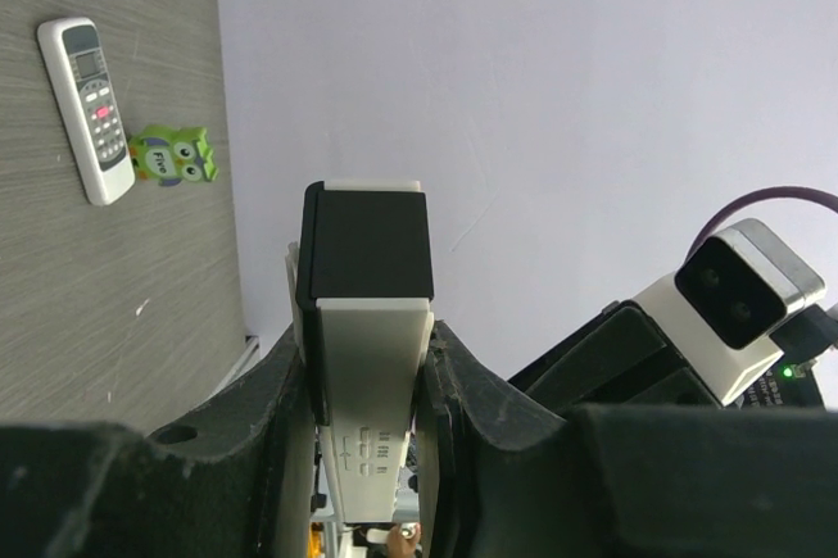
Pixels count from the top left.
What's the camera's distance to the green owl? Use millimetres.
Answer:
About 489 millimetres.
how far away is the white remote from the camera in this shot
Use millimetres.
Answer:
About 399 millimetres.
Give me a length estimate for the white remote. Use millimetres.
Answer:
About 132 millimetres.
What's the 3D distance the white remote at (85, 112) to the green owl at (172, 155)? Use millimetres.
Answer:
About 96 millimetres.
